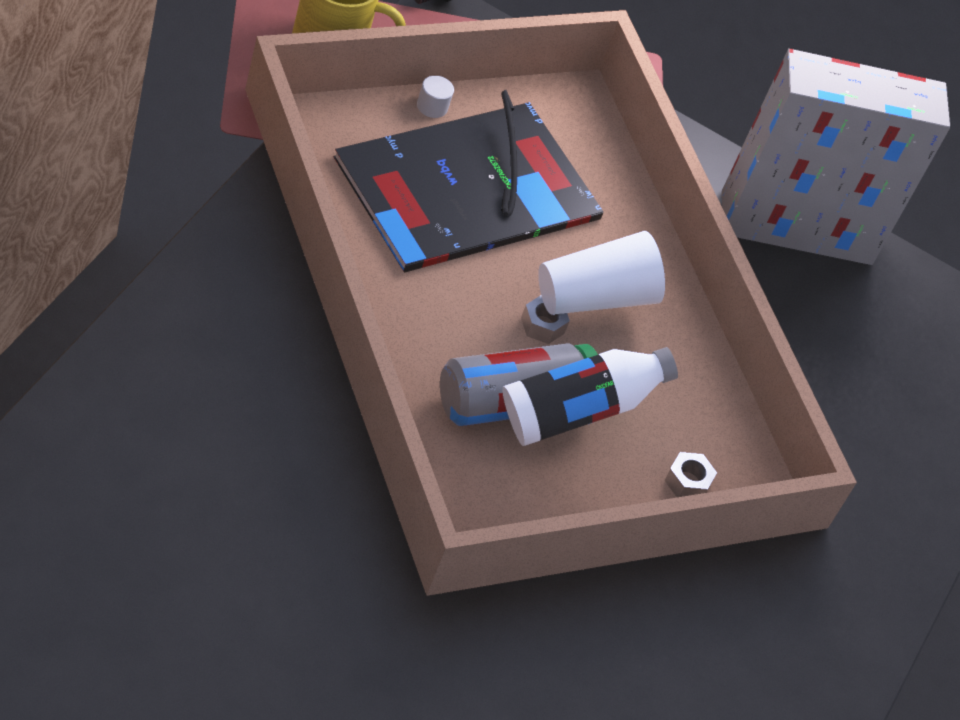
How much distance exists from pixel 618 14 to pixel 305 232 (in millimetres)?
442

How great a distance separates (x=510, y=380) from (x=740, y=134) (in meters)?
1.480

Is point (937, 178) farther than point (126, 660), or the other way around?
point (937, 178)

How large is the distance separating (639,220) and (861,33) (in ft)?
4.844

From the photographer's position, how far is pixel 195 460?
2.034 meters

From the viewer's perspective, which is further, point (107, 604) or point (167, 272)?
point (167, 272)

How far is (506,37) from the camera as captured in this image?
2362 millimetres

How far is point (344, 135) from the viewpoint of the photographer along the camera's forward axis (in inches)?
90.86

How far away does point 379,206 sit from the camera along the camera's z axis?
2.246m

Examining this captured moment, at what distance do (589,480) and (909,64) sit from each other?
1754 mm

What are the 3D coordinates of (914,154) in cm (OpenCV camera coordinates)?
(42.1, -19.9, 224.7)

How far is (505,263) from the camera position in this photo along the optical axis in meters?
2.254

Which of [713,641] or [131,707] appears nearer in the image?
[131,707]

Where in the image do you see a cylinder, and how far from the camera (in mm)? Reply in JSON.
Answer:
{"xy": [435, 96], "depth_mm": 2329}

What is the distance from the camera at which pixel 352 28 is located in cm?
231.4

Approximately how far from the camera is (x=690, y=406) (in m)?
2.198

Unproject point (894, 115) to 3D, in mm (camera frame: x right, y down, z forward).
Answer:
(394, -233, 2208)

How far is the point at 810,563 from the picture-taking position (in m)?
2.123
